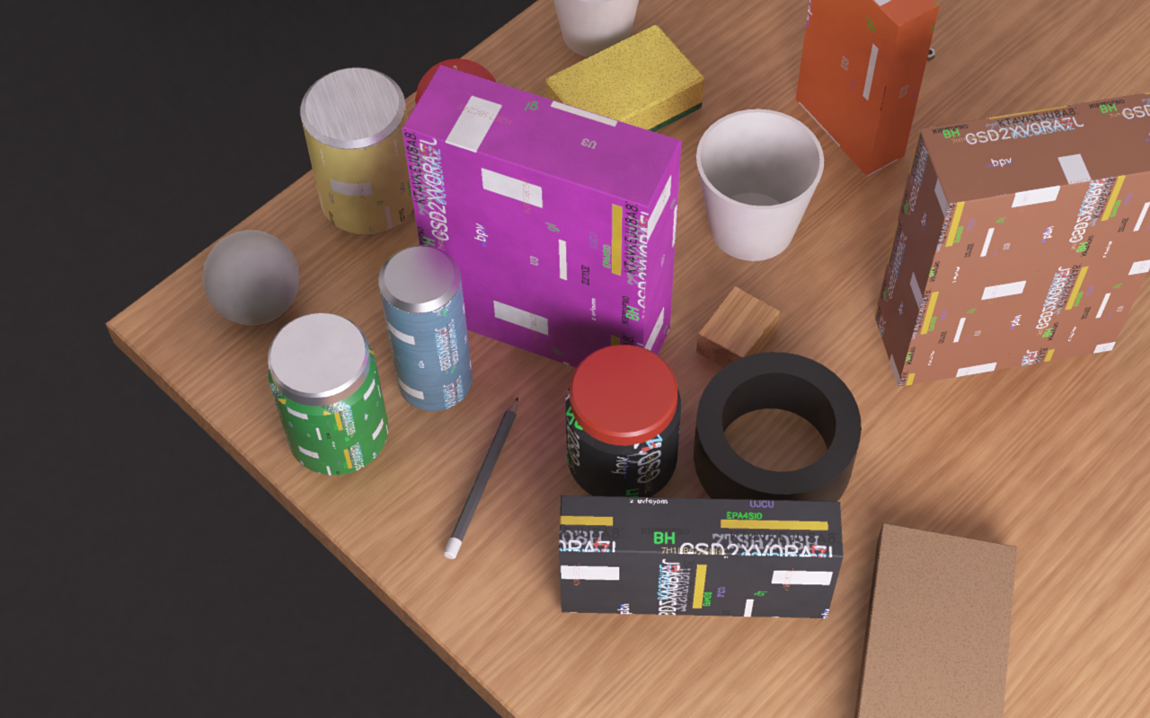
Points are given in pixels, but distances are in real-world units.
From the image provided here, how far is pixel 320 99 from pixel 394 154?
0.213 feet

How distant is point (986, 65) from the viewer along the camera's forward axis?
1.405 meters

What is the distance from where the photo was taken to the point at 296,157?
231.1cm

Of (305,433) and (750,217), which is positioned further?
(750,217)

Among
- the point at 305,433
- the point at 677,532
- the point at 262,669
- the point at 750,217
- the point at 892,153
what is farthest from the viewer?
the point at 262,669

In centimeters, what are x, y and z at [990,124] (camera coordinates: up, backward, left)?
(14.6, -110.0, -25.8)

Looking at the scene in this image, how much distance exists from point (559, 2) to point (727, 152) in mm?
188

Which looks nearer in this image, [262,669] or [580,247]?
[580,247]

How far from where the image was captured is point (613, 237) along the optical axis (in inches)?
43.60

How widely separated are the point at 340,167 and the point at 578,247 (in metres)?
0.217

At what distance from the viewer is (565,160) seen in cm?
108.6

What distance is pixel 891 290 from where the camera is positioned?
4.013 ft

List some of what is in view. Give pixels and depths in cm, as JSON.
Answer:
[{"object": "box", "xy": [1018, 240], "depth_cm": 111.5}]

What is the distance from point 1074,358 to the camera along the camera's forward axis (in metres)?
1.260

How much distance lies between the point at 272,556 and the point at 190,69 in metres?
0.746

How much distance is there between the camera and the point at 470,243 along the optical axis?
3.873 feet

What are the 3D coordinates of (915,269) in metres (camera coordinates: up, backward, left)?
(0.058, -1.157, -0.223)

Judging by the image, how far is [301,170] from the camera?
7.546ft
